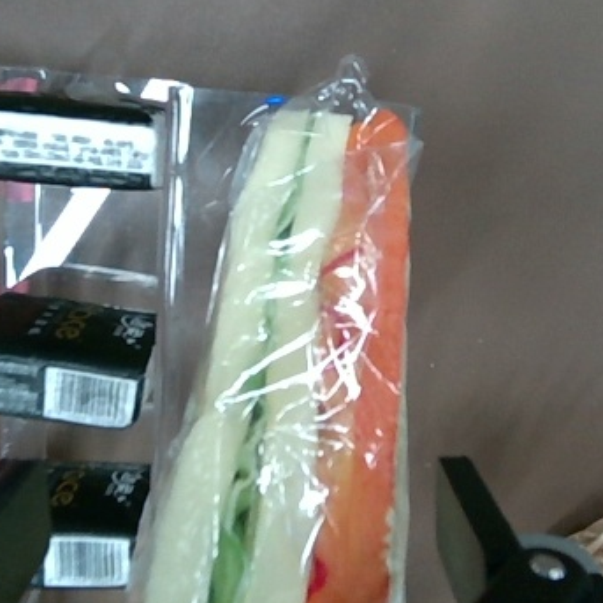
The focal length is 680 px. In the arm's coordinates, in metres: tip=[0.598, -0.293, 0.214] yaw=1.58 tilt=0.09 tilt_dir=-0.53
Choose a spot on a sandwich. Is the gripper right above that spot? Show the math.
Sandwich: pixel (294, 408)
Where the gripper would land: (248, 465)
Error right in the image ≈ 0.011 m
Error up in the image ≈ 0.014 m
Image right, in the arm's axes = (cos(yaw), sin(yaw)) = (cos(1.58), sin(1.58)) = (-0.009, 1.000)
Image up, in the arm's axes = (-sin(yaw), cos(yaw)) = (-1.000, -0.009)
Move = error right × image right + error up × image up = 0.011 × (-0.009, 1.000) + 0.014 × (-1.000, -0.009) = (-0.014, 0.011) m
New position = tip + move = (0.598, -0.293) + (-0.014, 0.011) = (0.584, -0.282) m
Length of the move = √((-0.014)² + 0.011²) = 0.018 m
Lined up (within 0.02 m)? 0.018 < 0.02, so yes
